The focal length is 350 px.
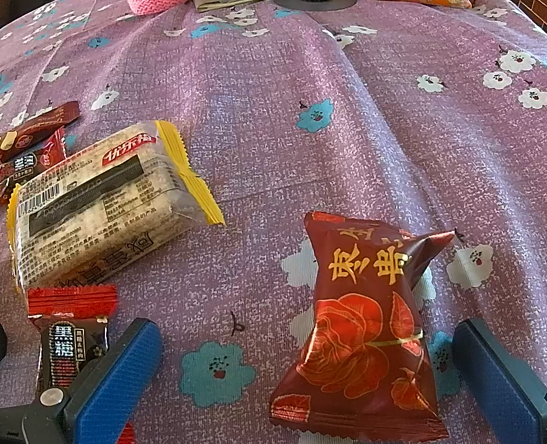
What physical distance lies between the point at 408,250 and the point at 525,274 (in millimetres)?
64

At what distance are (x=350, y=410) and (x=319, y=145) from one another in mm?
120

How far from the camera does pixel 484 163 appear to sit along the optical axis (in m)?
0.145

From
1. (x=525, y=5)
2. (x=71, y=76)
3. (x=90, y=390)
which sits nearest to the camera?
(x=90, y=390)

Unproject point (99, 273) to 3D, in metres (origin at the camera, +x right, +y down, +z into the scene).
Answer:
(-0.069, 0.020, 0.125)

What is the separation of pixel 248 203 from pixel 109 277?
0.066m

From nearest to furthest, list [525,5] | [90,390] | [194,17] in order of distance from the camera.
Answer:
[90,390] → [194,17] → [525,5]

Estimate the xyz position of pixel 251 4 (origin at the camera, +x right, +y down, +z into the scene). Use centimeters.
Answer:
(-2.6, -21.2, 29.4)

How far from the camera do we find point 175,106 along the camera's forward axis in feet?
0.632

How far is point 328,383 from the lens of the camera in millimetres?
79

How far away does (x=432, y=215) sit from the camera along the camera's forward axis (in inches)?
5.16

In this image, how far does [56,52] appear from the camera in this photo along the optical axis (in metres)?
0.271

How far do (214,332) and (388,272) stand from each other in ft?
0.209

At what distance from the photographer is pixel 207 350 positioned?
0.111m

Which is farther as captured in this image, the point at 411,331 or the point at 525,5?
the point at 525,5

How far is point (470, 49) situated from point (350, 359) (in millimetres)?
233

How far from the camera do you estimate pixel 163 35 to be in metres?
0.259

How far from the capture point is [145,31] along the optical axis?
271mm

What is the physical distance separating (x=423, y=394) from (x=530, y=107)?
181mm

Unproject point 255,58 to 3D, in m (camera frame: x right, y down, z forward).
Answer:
(-0.014, -0.110, 0.217)

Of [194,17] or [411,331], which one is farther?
[194,17]

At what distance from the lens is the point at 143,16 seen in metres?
0.309
